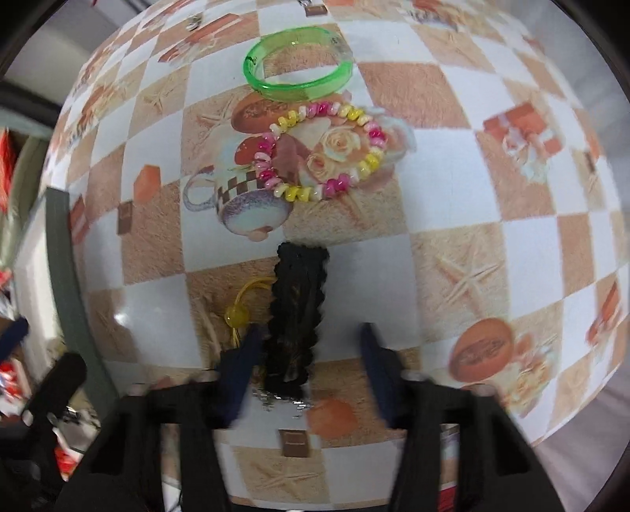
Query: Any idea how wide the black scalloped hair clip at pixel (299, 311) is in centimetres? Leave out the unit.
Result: 2.5
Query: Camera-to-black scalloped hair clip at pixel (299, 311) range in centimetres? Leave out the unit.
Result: 11.7
